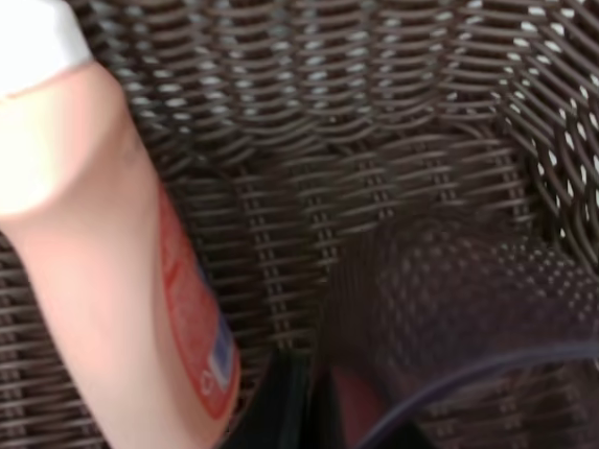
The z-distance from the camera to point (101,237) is 14.5 cm.
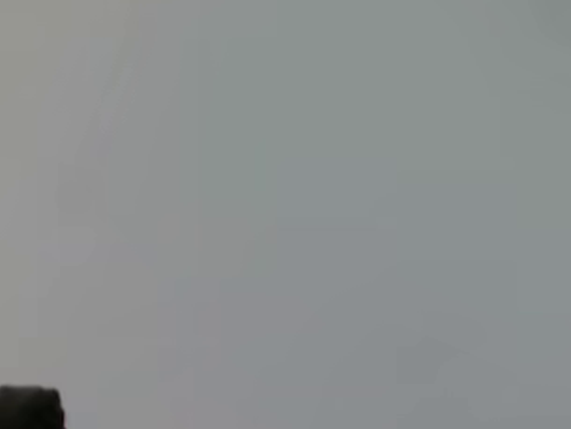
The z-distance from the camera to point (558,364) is 40.0 cm.
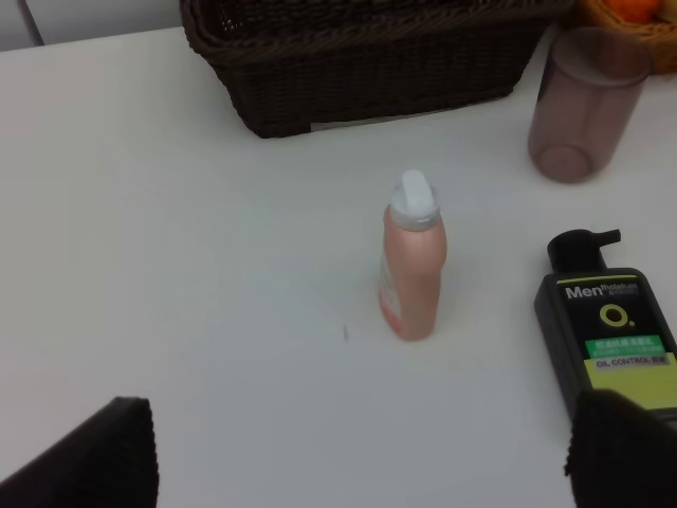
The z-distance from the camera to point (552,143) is 47.5 cm.
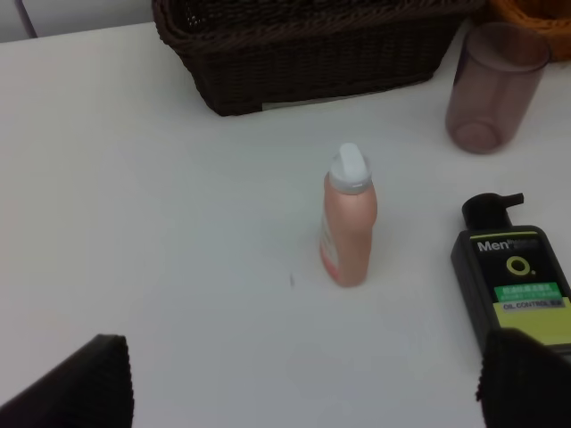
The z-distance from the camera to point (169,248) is 44.5 cm.
